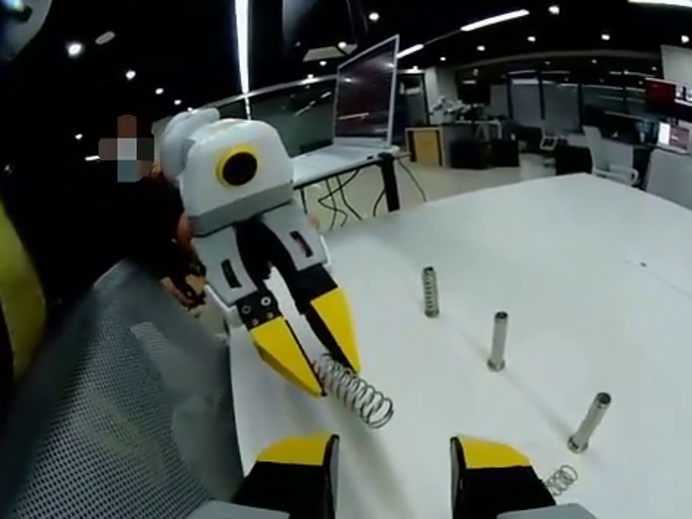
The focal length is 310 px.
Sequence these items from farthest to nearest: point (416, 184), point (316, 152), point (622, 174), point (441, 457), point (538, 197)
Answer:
point (416, 184)
point (622, 174)
point (316, 152)
point (538, 197)
point (441, 457)

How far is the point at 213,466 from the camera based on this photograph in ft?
0.70

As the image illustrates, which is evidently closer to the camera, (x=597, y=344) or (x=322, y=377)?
(x=322, y=377)

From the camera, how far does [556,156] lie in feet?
11.73

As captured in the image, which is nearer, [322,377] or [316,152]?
[322,377]

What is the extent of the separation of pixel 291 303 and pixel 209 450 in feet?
0.78

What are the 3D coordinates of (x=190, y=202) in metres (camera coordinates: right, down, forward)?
(-0.098, -0.038, 0.177)

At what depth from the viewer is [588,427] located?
0.14m

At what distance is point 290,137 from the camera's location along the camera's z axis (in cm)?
541.1

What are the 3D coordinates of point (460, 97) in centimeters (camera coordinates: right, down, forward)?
(180.5, -281.3, 451.6)

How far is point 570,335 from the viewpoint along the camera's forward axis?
0.25 metres

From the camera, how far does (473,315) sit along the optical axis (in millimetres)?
323

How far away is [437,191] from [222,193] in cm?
372.2

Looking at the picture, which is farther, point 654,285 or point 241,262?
point 654,285

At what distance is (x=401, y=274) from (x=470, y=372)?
20.9cm

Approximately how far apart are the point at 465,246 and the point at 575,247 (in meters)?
0.19

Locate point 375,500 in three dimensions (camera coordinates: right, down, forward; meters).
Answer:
(0.015, 0.162, 0.164)

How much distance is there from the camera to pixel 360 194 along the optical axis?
377.6 cm

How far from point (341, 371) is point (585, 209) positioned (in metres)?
0.71

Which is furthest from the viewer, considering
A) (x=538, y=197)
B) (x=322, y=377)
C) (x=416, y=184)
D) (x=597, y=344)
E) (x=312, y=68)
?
(x=312, y=68)

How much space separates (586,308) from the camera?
28.2 centimetres

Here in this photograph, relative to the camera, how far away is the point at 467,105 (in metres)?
4.44

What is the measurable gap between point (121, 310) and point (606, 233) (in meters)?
0.75
